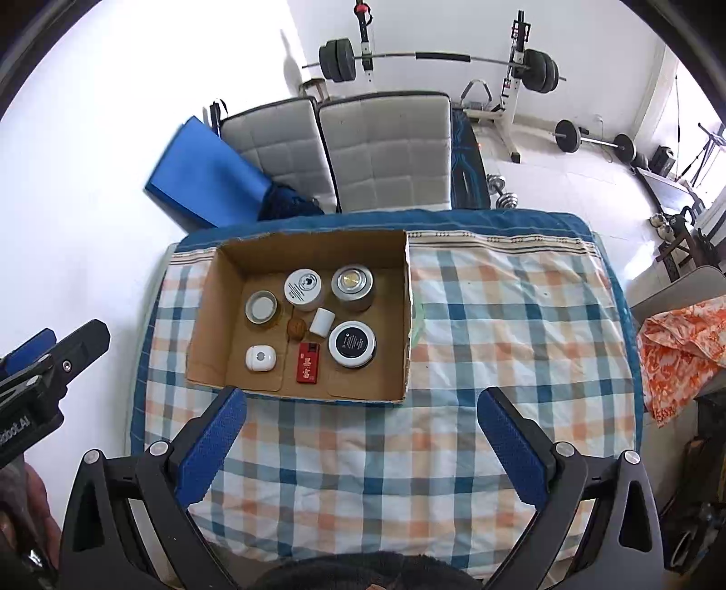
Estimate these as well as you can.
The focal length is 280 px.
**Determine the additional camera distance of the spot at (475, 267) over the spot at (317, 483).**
Roughly 99 millimetres.

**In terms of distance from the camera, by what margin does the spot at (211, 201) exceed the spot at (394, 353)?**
Roughly 305 millimetres.

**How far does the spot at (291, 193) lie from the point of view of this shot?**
Roughly 978 millimetres.

